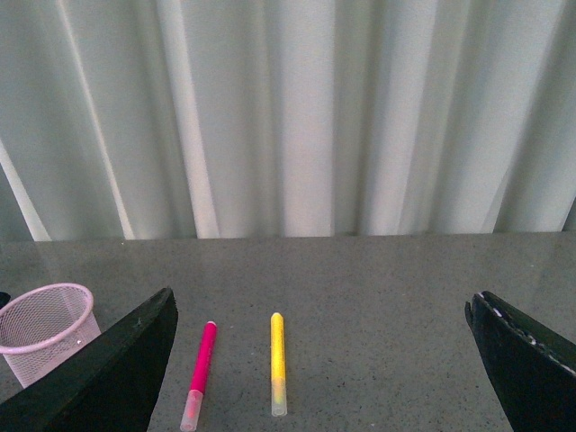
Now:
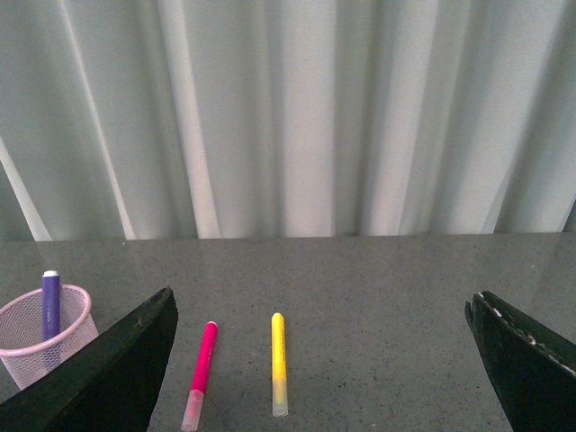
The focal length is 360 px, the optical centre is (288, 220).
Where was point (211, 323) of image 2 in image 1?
[211, 323]
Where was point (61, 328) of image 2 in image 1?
[63, 327]
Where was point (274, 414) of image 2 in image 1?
[273, 414]
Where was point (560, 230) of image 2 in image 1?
[559, 230]
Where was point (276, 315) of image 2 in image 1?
[275, 315]
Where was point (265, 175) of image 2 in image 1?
[265, 175]
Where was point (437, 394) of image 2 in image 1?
[436, 394]
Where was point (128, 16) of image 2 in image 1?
[126, 16]
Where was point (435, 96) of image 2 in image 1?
[434, 96]
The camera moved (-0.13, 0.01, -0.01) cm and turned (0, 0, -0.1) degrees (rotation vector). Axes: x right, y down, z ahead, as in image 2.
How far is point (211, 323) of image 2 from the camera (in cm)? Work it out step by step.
In image 1: (211, 323)
Lens distortion: small
Without the rotation = (211, 323) rotated by (0, 0, 0.1) degrees = (211, 323)
Parallax in x = 211 - 211 = 0 px, too small to triangulate
Estimated depth: about 45.1 cm
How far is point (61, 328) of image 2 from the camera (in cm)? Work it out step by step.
In image 1: (63, 327)
Lens distortion: small
Without the rotation = (63, 327) rotated by (0, 0, 0.1) degrees = (63, 327)
Parallax in x = 63 - 61 = 2 px, too small to triangulate
Estimated depth: about 36.9 cm
